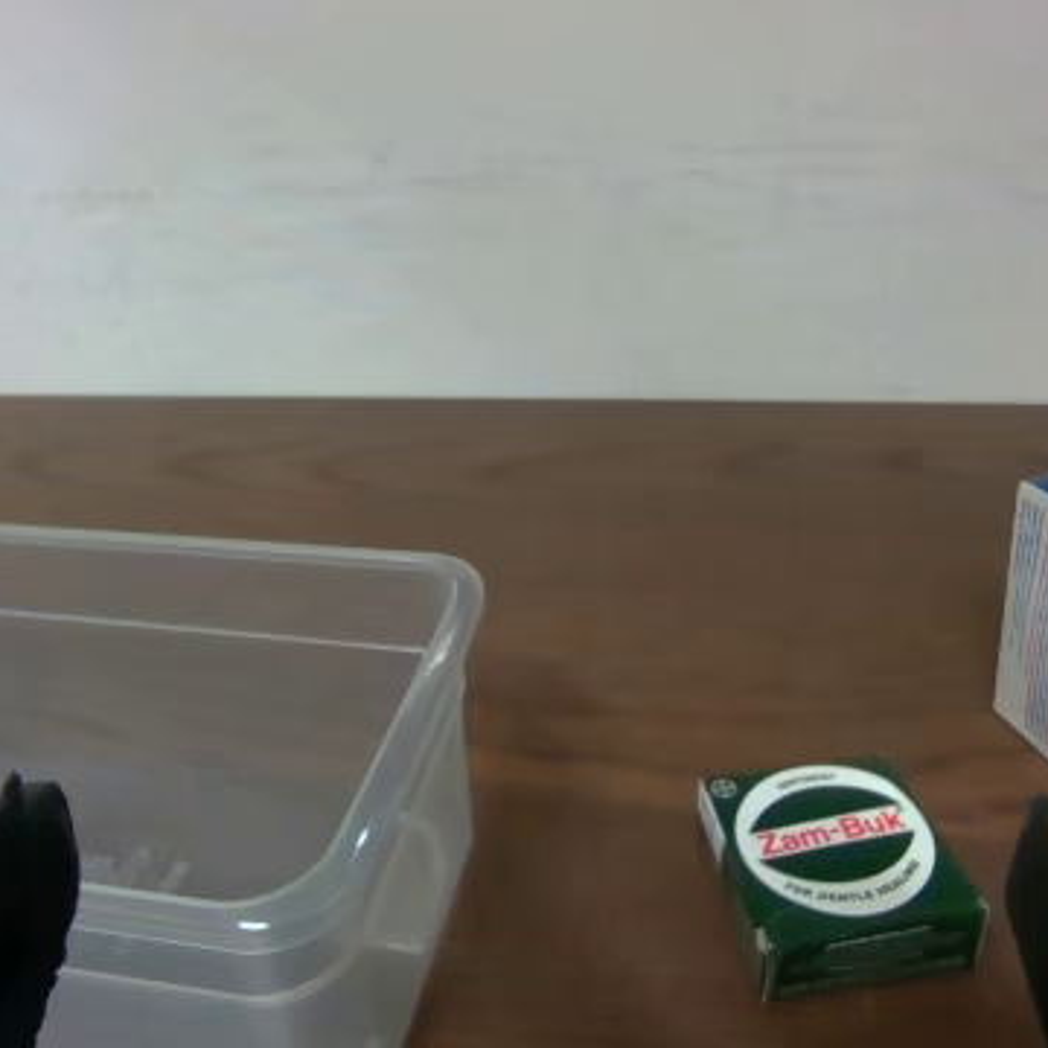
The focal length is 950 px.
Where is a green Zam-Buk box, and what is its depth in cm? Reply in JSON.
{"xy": [857, 903], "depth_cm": 25.6}
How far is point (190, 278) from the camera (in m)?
0.622
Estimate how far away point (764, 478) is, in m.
0.519
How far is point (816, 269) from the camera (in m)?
0.550
